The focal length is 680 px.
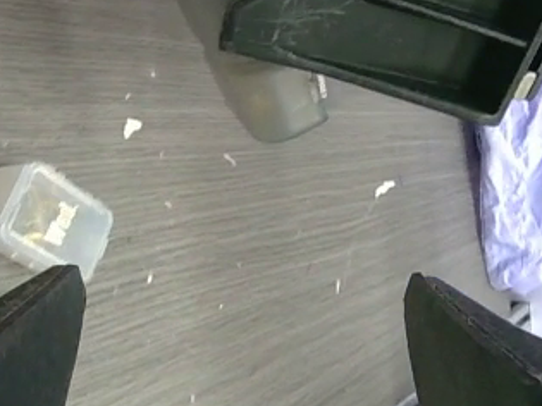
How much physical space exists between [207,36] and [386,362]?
332 mm

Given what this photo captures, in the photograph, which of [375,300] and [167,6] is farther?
[375,300]

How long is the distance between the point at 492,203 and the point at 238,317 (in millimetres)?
358

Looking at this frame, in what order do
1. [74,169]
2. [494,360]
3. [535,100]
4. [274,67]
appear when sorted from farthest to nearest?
[535,100], [74,169], [274,67], [494,360]

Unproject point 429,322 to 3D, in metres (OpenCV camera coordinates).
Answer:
(0.031, 0.024, 0.133)

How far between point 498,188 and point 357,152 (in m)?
0.227

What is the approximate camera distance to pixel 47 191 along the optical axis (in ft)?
0.700

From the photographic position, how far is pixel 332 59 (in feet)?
0.598

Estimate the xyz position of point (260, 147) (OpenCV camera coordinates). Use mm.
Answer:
(-6, -29, 349)

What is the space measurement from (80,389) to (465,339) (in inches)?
7.00

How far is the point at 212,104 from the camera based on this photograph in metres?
0.318

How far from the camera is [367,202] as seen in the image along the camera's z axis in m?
0.446

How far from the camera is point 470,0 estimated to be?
0.185 metres

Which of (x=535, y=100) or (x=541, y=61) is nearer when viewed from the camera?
(x=541, y=61)

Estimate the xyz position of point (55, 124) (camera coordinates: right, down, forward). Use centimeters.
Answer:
(-7.9, -2.9, 24.4)

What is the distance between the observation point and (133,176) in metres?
0.275

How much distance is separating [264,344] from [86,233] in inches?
5.81

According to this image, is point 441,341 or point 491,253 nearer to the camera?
point 441,341

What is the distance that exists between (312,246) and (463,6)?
0.719 feet

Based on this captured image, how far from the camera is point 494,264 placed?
25.12 inches

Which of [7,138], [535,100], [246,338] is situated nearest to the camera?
[7,138]

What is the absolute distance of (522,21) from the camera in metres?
0.184

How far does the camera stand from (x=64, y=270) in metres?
0.142
